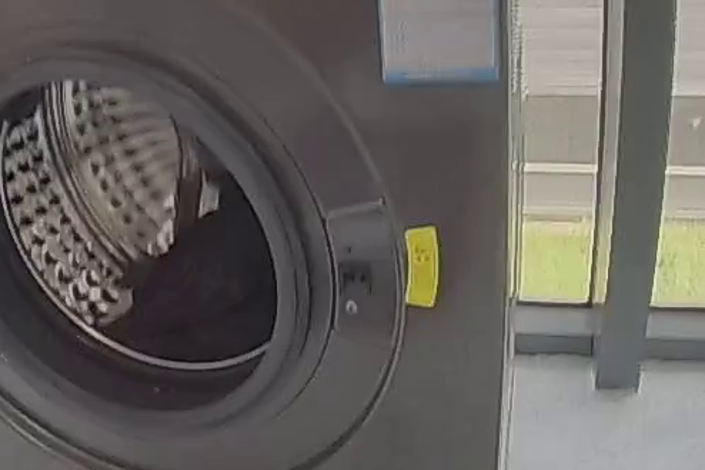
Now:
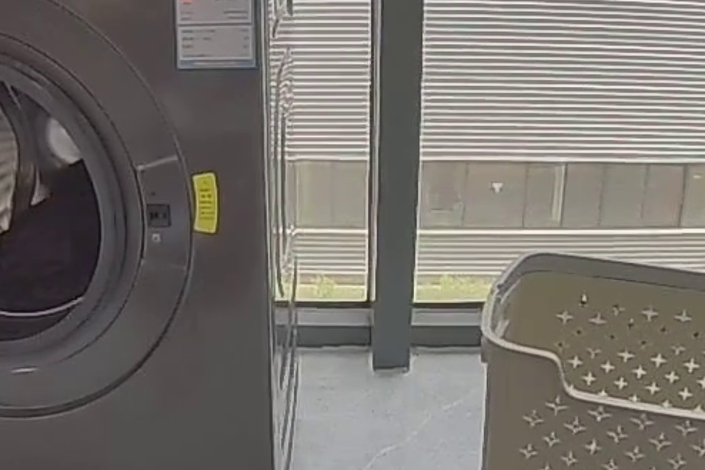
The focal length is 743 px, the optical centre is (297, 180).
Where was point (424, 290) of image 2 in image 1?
[658, 292]
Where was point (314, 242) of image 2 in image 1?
[531, 235]
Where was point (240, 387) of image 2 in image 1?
out of view
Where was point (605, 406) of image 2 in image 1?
out of view
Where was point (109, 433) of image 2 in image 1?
out of view
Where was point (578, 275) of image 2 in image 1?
out of view
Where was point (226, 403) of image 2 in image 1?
out of view
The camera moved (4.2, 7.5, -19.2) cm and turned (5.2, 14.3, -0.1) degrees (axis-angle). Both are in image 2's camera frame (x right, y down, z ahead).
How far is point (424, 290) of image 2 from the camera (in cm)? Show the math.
In image 1: (658, 292)
Lens distortion: too large to triangulate
Estimated depth ≈ 134.3 cm
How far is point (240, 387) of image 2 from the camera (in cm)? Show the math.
In image 1: out of view, so can't triangulate
Estimated depth ≈ 70.4 cm
